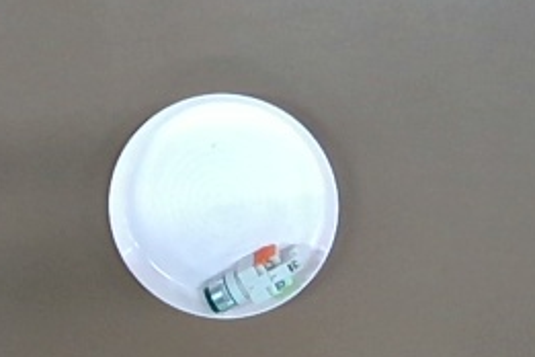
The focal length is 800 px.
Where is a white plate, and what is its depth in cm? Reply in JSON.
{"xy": [220, 179], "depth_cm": 64.5}
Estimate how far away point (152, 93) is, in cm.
64.2
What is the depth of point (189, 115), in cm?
63.5
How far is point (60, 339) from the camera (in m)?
0.677
